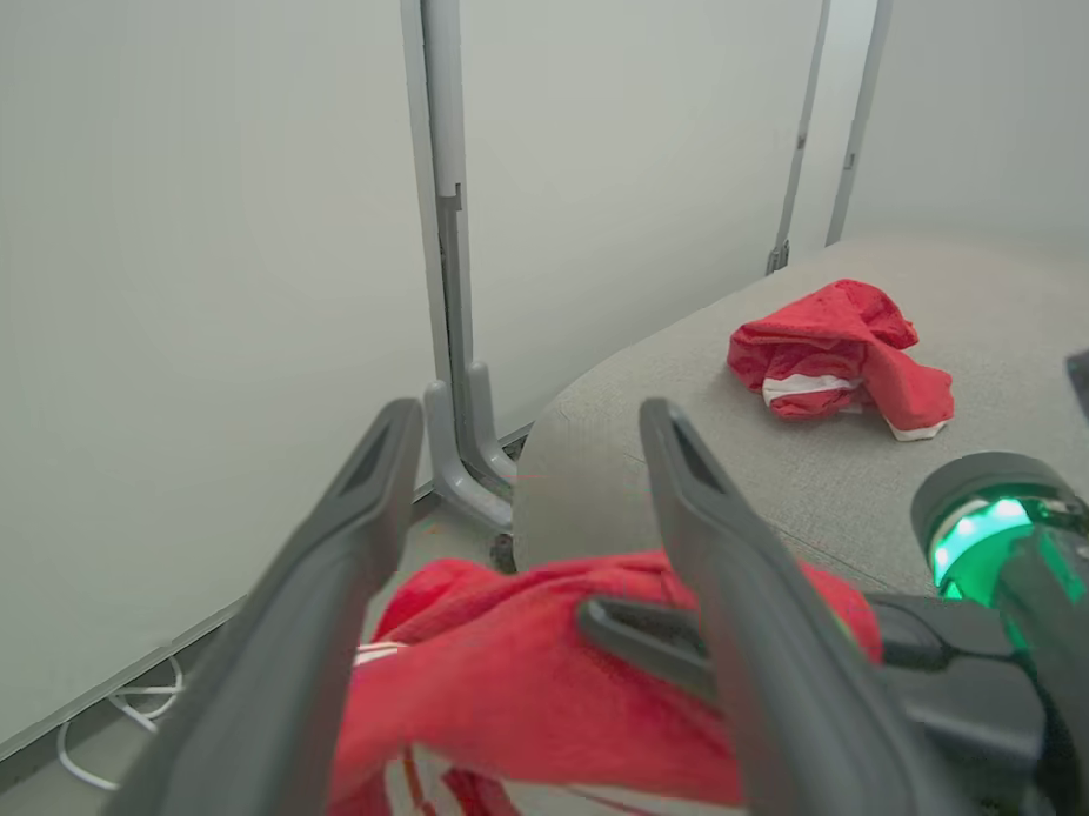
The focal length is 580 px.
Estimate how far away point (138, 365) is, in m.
0.517
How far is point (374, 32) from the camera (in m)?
0.586
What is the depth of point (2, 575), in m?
0.482
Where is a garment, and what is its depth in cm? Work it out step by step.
Pixel: (816, 355)
Edges: (733, 333), (946, 373)
Apparent size = √((946 - 733)² + (373 - 333)²) = 217 px
True size ≈ 18.6 cm
Depth = focal length × true size / apparent size = 580 × 18.6 / 217 = 49.7 cm
